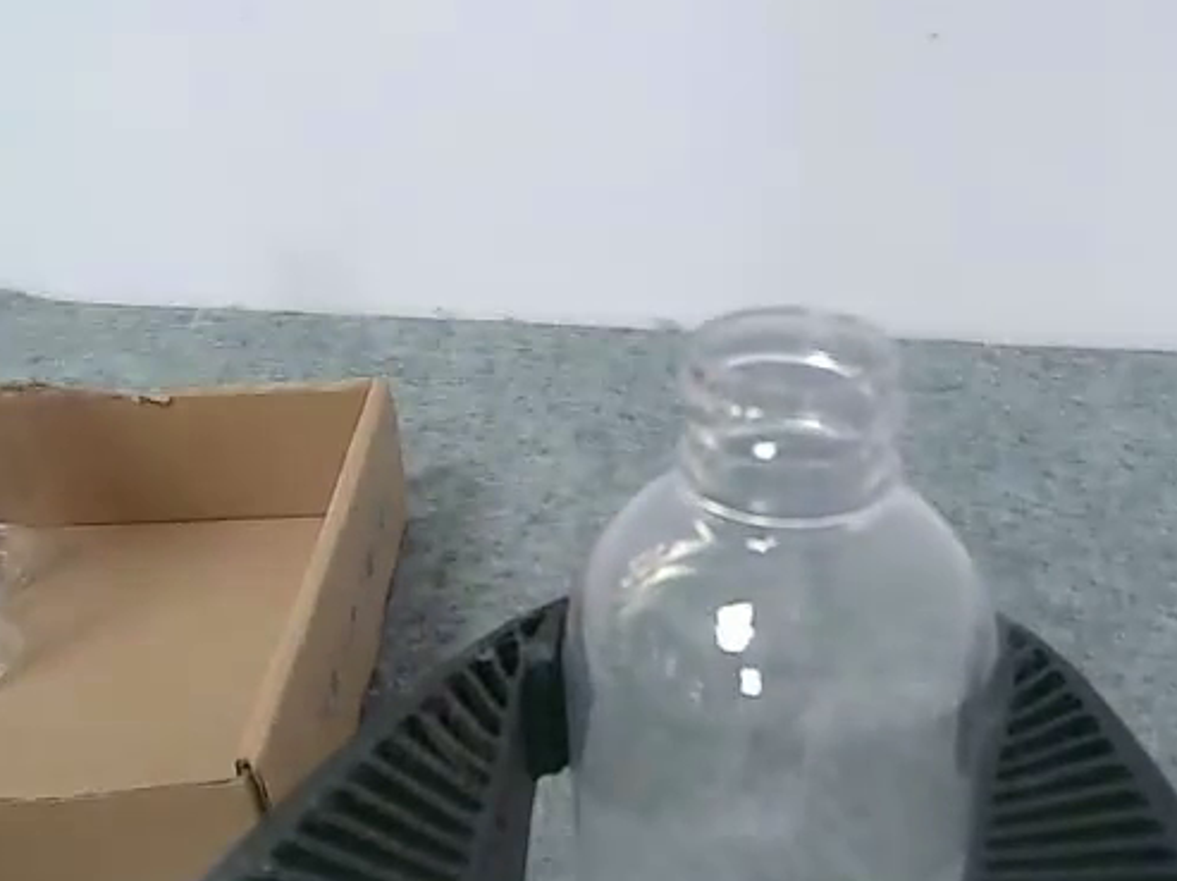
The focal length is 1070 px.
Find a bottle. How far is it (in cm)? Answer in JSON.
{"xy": [820, 712], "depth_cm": 10.7}
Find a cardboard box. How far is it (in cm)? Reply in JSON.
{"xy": [199, 617], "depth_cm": 32.0}
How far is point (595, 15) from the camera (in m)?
0.411
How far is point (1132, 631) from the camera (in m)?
0.320
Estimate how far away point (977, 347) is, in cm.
46.7
